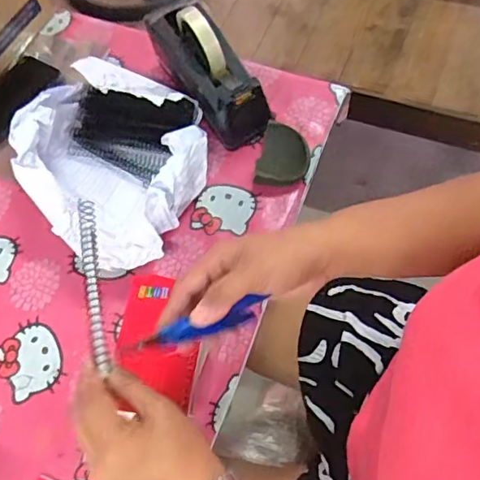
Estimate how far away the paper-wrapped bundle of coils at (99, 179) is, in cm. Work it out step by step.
Opposite edges: (14, 114), (163, 254)
Physical size ≈ 25.5 cm
Apparent size = √((163 − 14)² + (254 − 114)²) = 204 px
Focal length ≈ 540 px
Depth = focal length × physical size ÷ apparent size = 540 × 25.5 ÷ 204 = 67.5 cm
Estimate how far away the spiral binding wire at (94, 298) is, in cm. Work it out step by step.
Opposite edges: (83, 199), (103, 374)
Physical size ≈ 13.8 cm
Apparent size = √((103 − 83)² + (374 − 199)²) = 176 px
Depth = focal length × physical size ÷ apparent size = 540 × 13.8 ÷ 176 = 42.3 cm
